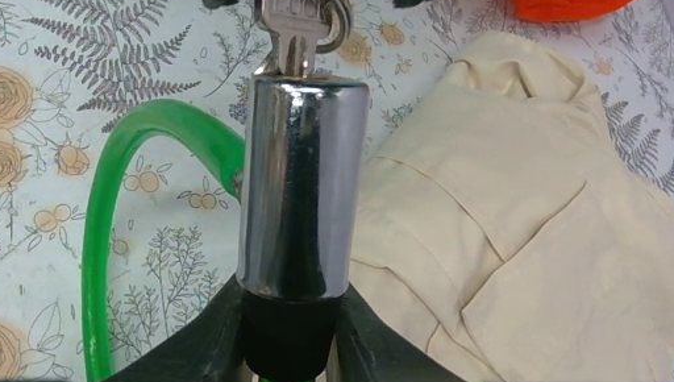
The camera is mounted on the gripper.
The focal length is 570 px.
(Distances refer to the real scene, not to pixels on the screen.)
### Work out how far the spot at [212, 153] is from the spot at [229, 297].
Approx. 4.1 centimeters.

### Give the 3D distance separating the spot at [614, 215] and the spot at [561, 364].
Approx. 10.0 centimeters.

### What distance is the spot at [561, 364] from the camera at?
Approx. 32.8 centimeters.

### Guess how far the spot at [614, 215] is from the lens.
Approx. 36.3 centimeters.

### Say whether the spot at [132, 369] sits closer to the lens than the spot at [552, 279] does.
Yep.

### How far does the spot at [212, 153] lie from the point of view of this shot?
Approx. 14.4 centimeters.

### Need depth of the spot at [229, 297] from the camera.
Approx. 12.1 centimeters.

